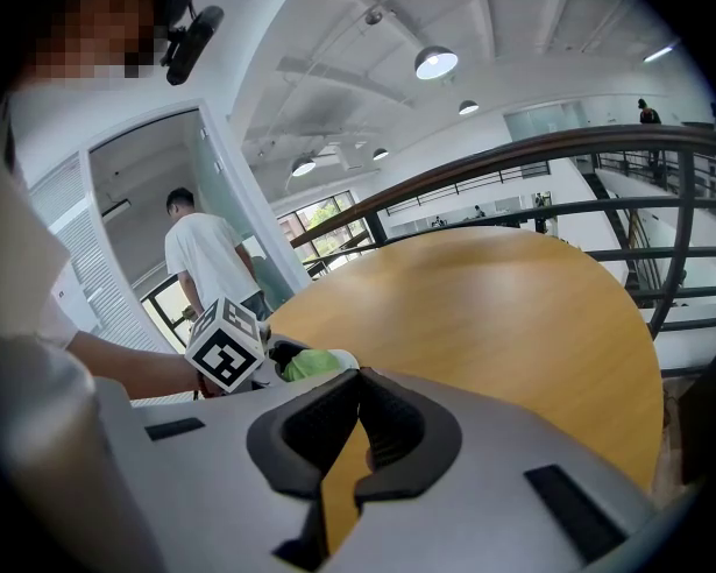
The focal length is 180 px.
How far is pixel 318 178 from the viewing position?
478.0 centimetres

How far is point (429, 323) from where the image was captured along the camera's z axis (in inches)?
10.95

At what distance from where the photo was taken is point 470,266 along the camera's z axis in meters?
0.350

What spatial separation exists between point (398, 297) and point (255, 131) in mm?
4502

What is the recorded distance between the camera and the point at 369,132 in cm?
501.8

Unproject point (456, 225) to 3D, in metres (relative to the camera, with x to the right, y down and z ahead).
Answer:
(0.391, -0.239, 0.608)

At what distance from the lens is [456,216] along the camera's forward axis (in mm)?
5440

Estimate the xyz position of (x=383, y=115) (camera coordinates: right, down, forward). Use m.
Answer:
(0.820, -5.660, 4.296)

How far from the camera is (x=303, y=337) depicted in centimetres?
43.4

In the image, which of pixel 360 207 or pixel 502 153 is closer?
pixel 502 153

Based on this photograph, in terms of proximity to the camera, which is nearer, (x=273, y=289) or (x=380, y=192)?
(x=380, y=192)

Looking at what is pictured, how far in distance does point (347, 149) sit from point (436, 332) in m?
5.049

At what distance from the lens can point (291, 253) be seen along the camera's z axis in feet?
4.420

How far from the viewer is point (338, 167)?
5.177 metres

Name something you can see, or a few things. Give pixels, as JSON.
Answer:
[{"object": "dark rail", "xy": [551, 148]}, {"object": "white shirt", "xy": [205, 260]}]

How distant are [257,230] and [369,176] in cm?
691.0

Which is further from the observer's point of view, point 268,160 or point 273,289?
point 268,160

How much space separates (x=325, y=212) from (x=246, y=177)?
193.99 inches
